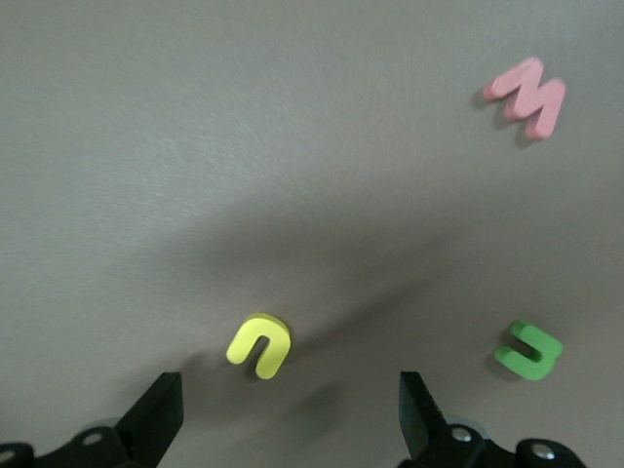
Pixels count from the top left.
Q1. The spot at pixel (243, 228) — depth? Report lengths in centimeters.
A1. ~16.5cm

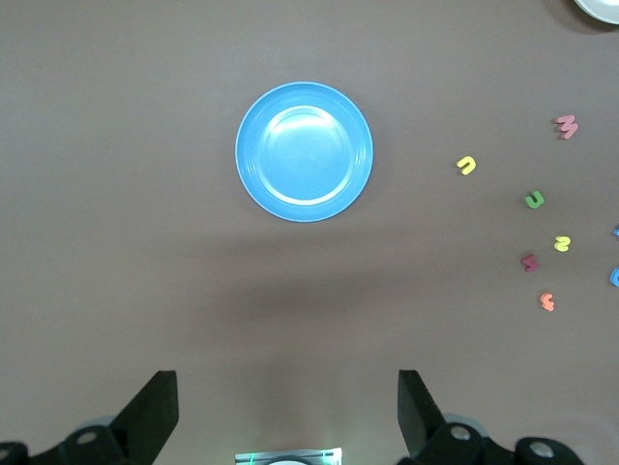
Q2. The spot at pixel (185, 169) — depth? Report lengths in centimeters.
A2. ~56.2cm

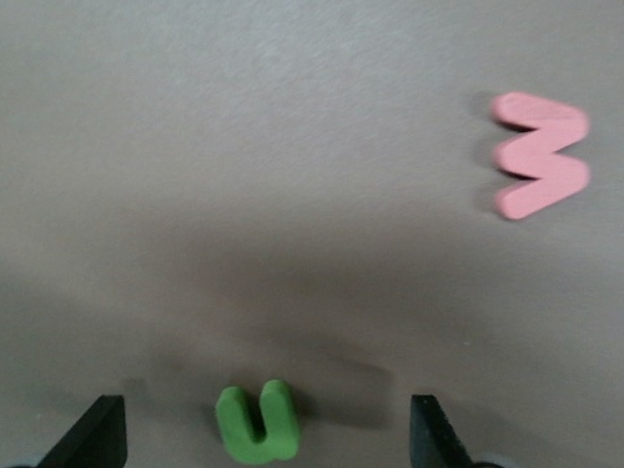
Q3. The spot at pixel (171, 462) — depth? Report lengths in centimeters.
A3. ~16.5cm

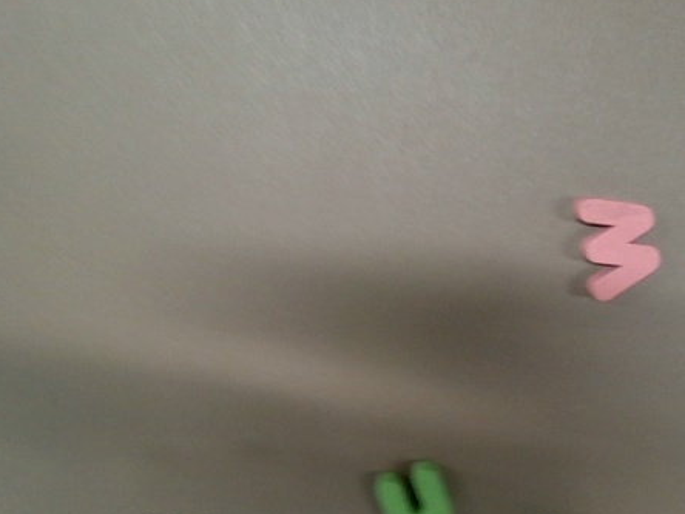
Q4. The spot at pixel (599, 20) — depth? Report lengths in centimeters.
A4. ~19.4cm

